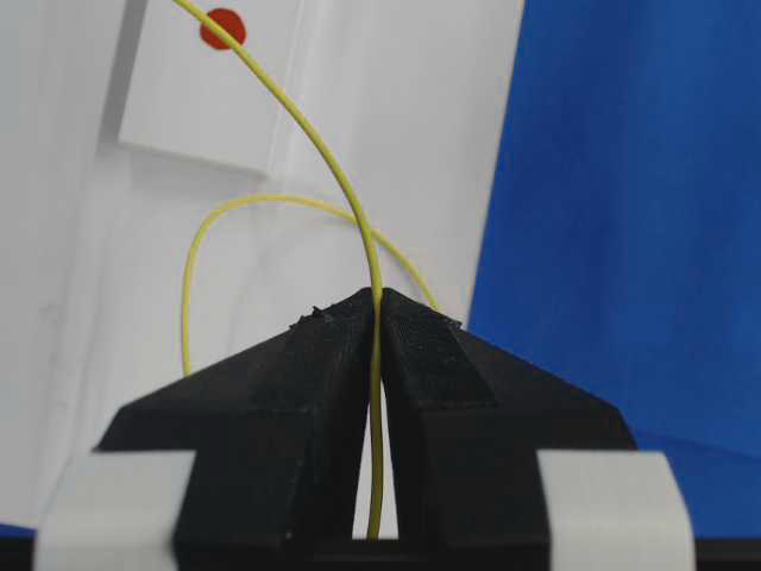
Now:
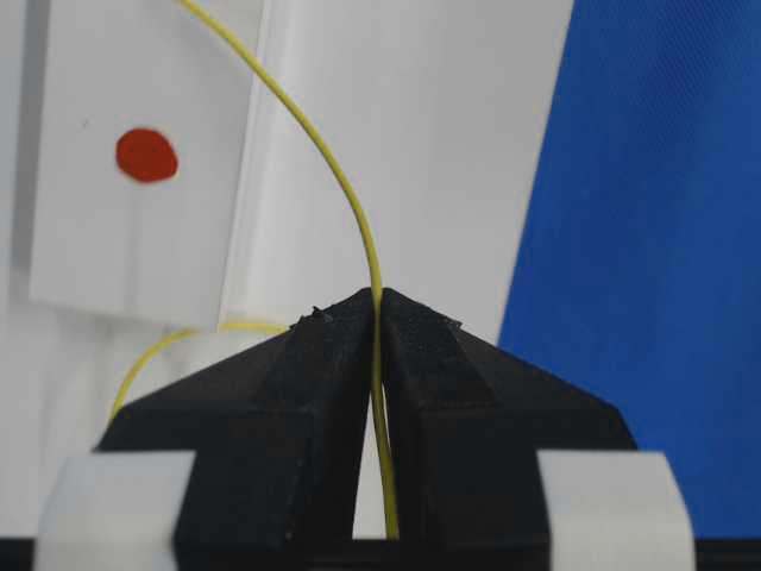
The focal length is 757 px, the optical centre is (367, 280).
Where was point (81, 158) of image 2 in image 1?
[173, 30]
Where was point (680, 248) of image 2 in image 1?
[627, 143]
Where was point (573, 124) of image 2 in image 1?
[538, 45]
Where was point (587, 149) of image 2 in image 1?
[550, 64]
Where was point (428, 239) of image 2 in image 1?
[431, 125]
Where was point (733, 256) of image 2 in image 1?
[669, 151]
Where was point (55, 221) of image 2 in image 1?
[148, 78]
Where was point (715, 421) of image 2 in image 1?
[671, 294]
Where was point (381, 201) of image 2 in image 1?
[394, 93]
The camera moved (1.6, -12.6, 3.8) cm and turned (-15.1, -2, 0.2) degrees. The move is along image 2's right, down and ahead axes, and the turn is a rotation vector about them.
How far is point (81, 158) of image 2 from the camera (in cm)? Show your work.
Match in image 1: (173, 30)
Lens distortion: small
Corrected for the turn = (173, 30) rotated by (15.1, 2, -0.2) degrees = (175, -214)
Shift in y = -214 - 158 = -372 px
Pixels from centre = -214 - 280 = -494 px
Depth = (focal length × move down - pixels from centre × move ahead) / shift = (757 × (-12.6) - (-494) × 3.8) / (-372) = (-9538.2 - (-1877.2)) / (-372) = -7661 / (-372) = 20.6 cm
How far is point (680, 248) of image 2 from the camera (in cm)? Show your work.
Match in image 1: (627, 143)
Lens distortion: small
Corrected for the turn = (627, 143) rotated by (15.1, 2, -0.2) degrees = (681, -83)
Shift in y = -83 - 248 = -331 px
Pixels from centre = -83 - 280 = -363 px
Depth = (focal length × move down - pixels from centre × move ahead) / shift = (757 × (-12.6) - (-363) × 3.8) / (-331) = (-9538.2 - (-1379.4)) / (-331) = -8158.8 / (-331) = 24.6 cm
